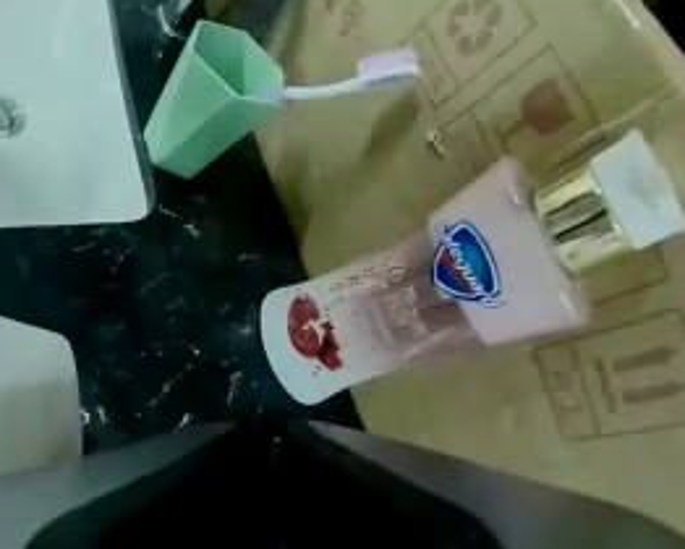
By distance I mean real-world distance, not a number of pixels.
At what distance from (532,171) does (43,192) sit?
41.2cm

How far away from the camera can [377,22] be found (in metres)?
0.23

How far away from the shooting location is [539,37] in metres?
0.16

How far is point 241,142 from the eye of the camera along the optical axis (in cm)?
32.3

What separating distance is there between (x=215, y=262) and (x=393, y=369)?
0.14 meters

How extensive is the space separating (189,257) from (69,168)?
0.22 metres

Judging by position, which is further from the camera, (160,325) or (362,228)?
(362,228)

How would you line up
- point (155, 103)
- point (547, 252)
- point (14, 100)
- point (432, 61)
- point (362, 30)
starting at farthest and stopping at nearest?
point (14, 100) → point (155, 103) → point (362, 30) → point (432, 61) → point (547, 252)

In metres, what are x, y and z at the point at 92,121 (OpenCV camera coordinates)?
(-0.229, -0.139, 0.300)

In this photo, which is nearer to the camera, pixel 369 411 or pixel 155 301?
pixel 155 301

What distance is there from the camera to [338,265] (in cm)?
28.9

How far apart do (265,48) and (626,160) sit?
0.31 meters

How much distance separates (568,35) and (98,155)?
0.35 metres

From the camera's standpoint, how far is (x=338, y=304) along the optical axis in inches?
8.24

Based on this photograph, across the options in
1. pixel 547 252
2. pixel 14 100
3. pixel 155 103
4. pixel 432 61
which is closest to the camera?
pixel 547 252

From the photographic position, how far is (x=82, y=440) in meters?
0.16

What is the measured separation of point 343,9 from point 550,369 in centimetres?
25.9

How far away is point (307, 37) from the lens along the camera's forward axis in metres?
0.28

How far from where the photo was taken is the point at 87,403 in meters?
0.17

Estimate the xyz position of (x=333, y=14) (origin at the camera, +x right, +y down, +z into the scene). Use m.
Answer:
(-0.001, -0.190, 0.254)

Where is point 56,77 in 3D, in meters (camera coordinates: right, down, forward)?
(-0.329, -0.227, 0.347)

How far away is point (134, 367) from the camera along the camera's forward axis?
197 millimetres

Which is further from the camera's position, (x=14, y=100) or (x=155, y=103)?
(x=14, y=100)
